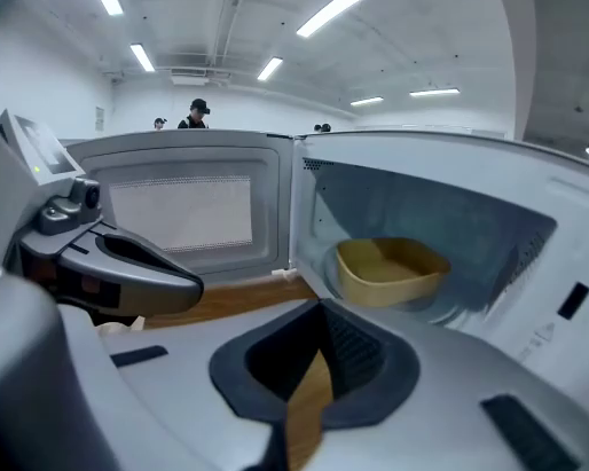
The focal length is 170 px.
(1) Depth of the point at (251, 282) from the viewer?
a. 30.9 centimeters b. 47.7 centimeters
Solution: a. 30.9 centimeters
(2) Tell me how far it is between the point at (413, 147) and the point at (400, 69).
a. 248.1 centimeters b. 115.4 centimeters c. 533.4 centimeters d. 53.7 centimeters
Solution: c. 533.4 centimeters
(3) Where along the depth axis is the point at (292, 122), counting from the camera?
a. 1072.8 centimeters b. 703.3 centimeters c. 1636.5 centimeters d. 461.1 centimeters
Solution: d. 461.1 centimeters
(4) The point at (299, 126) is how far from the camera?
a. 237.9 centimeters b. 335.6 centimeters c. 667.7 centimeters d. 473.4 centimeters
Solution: d. 473.4 centimeters
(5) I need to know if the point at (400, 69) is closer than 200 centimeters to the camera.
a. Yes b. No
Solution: b. No
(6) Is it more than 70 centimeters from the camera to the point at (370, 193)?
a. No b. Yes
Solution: a. No
